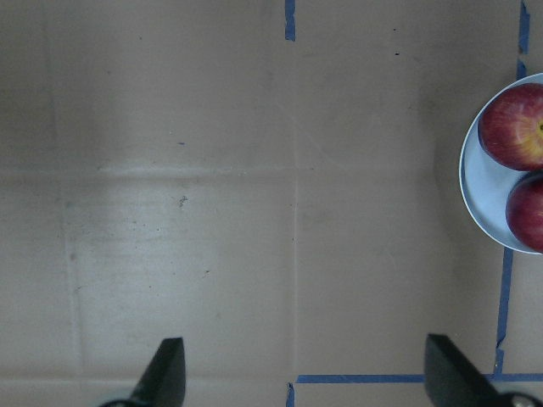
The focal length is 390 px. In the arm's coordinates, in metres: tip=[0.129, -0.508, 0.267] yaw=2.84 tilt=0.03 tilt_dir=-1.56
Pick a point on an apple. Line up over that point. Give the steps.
Apple: pixel (510, 127)
Where the gripper would land: (288, 238)
Offset right in the image ≈ 0.193 m
Offset up in the image ≈ 0.106 m
Image right, in the arm's axes = (cos(yaw), sin(yaw)) = (cos(2.84), sin(2.84)) = (-0.955, 0.297)
Image up, in the arm's axes = (-sin(yaw), cos(yaw)) = (-0.297, -0.955)
Move = offset right × image right + offset up × image up = 0.193 × (-0.955, 0.297) + 0.106 × (-0.297, -0.955) = (-0.216, -0.044) m
New position = tip + move = (0.129, -0.508) + (-0.216, -0.044) = (-0.087, -0.552) m
Distance to move = √((-0.216)² + (-0.044)²) = 0.220 m
Lined up already (within 0.02 m)? 0.220 ≥ 0.02, so no
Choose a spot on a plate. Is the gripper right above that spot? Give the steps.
Plate: pixel (487, 182)
Where the gripper would land: (288, 238)
Offset right in the image ≈ 0.206 m
Offset up in the image ≈ 0.057 m
Image right, in the arm's axes = (cos(yaw), sin(yaw)) = (cos(2.84), sin(2.84)) = (-0.955, 0.297)
Image up, in the arm's axes = (-sin(yaw), cos(yaw)) = (-0.297, -0.955)
Move = offset right × image right + offset up × image up = 0.206 × (-0.955, 0.297) + 0.057 × (-0.297, -0.955) = (-0.214, 0.007) m
New position = tip + move = (0.129, -0.508) + (-0.214, 0.007) = (-0.085, -0.501) m
Distance to move = √((-0.214)² + 0.007²) = 0.214 m
Lined up (within 0.02 m)? 0.214 ≥ 0.02, so no
